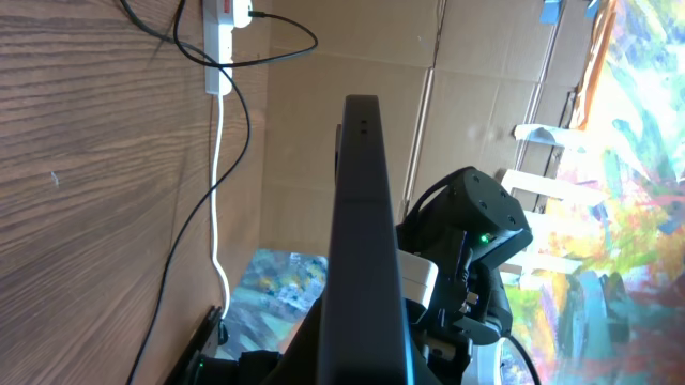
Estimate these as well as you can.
The image puts pixel (x=168, y=39) at a depth of 40.8 cm.
Pixel (x=614, y=303) lies at a distance from pixel (x=625, y=293) of about 4.6 cm.
The distance between the lens and pixel (x=118, y=132) is 33.8 cm.
The estimated depth of pixel (x=438, y=24) from the camera is 91.5 cm.
Pixel (x=588, y=302) sits 116.6 cm from the camera.
Measured point to point, pixel (x=168, y=39) and pixel (x=588, y=302) are 139.7 cm apart.
distance from pixel (x=86, y=221) to pixel (x=438, y=24) is roughly 90.8 cm
The scene depth at pixel (x=86, y=221) is 30.7 cm.
